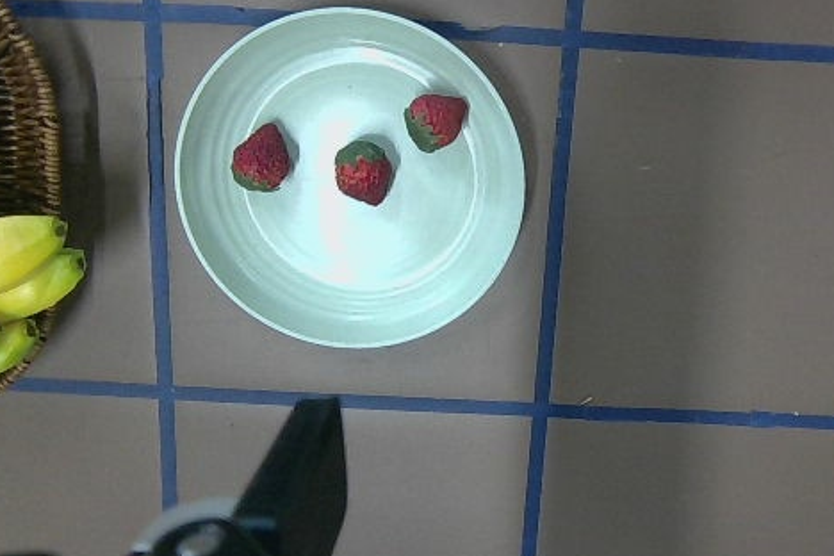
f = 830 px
remaining gripper advance to the plate at (x=334, y=269) in centimeters?
32.8 cm ahead.

Estimate how far the plate at (x=334, y=269) sits to the left or right of the gripper tips. (in centimeters)
Something like 13.7 cm left.

